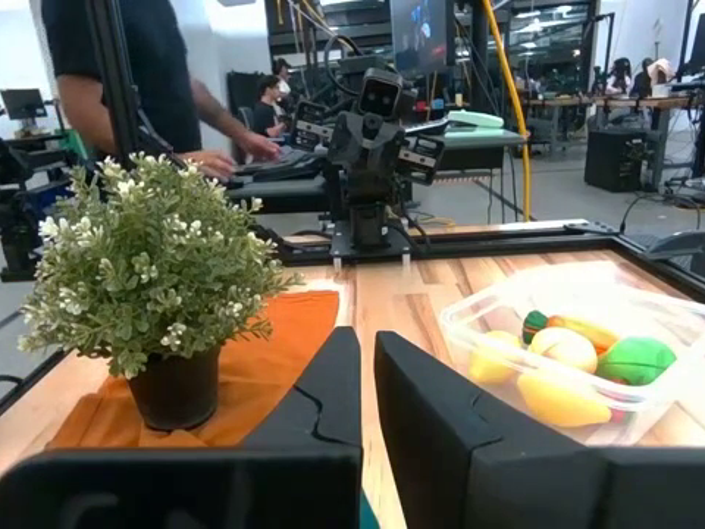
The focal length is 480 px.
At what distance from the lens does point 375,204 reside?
2.487 ft

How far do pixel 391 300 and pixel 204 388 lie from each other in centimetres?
30.3

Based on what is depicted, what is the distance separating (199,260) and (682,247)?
650 millimetres

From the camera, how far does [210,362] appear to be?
372 mm

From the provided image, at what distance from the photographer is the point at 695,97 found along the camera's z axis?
156.11 inches

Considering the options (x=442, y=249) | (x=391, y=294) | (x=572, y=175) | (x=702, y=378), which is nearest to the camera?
(x=702, y=378)

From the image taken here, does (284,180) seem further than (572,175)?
No

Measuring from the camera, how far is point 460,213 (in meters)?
3.365

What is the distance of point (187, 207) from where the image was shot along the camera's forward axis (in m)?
0.319

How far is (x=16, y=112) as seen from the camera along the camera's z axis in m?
4.369

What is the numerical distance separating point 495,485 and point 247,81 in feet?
18.255

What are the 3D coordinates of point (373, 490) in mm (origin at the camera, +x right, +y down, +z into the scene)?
(14, 153, 323)

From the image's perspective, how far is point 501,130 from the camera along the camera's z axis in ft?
3.517

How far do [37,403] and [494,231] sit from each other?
0.707 meters

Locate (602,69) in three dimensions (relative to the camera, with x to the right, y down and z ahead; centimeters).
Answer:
(244.9, -191.5, 490.3)

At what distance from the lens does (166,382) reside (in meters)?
0.354

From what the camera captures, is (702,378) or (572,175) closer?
(702,378)

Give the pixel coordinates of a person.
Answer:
[162,74]
